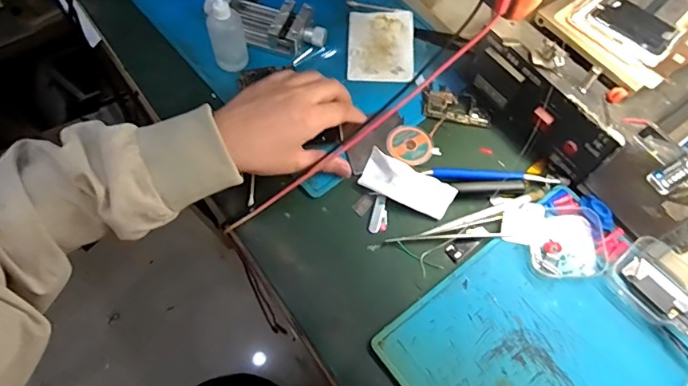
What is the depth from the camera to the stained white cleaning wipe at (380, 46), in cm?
53.9
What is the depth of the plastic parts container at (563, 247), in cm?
42.7
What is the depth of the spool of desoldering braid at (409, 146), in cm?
47.2
